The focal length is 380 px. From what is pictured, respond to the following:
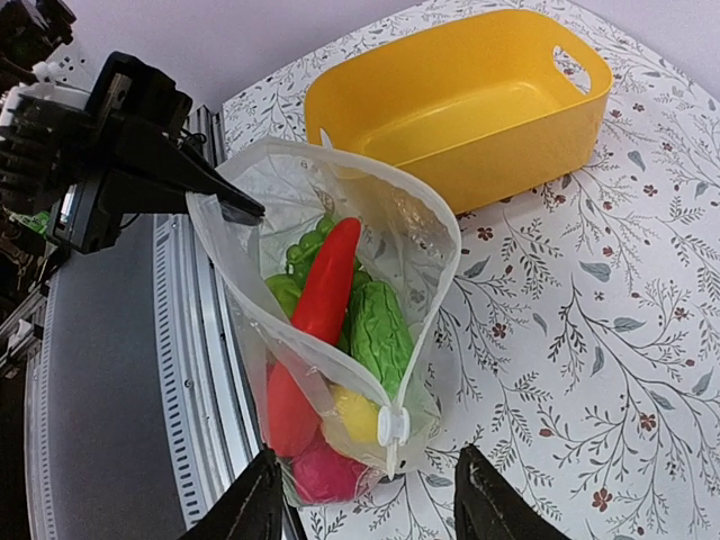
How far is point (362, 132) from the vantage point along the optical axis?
0.486 metres

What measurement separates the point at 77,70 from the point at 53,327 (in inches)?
20.39

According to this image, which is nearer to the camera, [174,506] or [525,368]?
[525,368]

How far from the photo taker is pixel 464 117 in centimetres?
46.2

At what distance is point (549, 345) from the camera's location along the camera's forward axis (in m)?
0.307

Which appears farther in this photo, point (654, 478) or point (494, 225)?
point (494, 225)

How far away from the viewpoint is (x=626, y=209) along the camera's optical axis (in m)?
0.334

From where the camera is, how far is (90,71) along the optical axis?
14.75 inches

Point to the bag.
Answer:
[414,239]

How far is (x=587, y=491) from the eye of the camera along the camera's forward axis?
0.238 meters

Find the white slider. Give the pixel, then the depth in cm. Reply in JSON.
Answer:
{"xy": [392, 428], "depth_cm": 20.3}

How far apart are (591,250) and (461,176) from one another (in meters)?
0.150

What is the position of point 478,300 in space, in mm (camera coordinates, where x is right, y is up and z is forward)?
(111, -32, 351)

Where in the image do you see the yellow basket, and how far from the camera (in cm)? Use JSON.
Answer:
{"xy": [450, 101], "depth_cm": 47.6}

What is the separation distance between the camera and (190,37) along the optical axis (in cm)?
62.9

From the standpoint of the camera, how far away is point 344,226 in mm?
223

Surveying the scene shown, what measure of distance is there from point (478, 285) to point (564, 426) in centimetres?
15.6

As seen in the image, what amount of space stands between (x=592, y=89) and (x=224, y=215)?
380 millimetres

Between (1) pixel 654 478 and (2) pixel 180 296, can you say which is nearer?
(1) pixel 654 478

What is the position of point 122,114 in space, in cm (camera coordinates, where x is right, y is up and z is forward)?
(-10.9, 7.0, 14.2)
